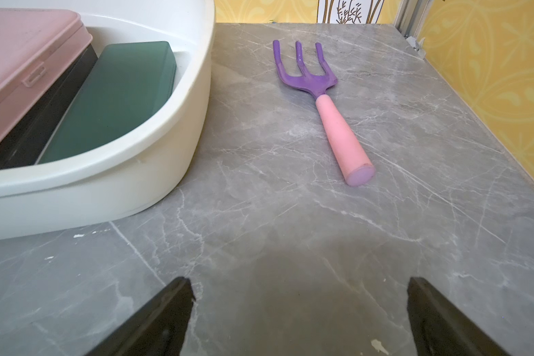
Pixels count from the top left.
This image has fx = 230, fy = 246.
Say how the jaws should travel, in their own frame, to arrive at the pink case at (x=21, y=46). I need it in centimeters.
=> Estimate: 23.5 centimeters left, 7.9 centimeters up and 15.1 centimeters forward.
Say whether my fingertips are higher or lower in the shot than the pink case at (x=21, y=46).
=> In the shot, the fingertips appear lower than the pink case at (x=21, y=46).
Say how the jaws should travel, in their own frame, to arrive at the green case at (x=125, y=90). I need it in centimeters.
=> Estimate: 16.0 centimeters left, 4.4 centimeters up and 15.6 centimeters forward.
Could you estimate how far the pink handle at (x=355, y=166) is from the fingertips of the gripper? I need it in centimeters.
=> 11.7 centimeters, roughly.
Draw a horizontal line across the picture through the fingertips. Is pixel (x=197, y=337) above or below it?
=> Pixel (x=197, y=337) appears below the fingertips in the picture.
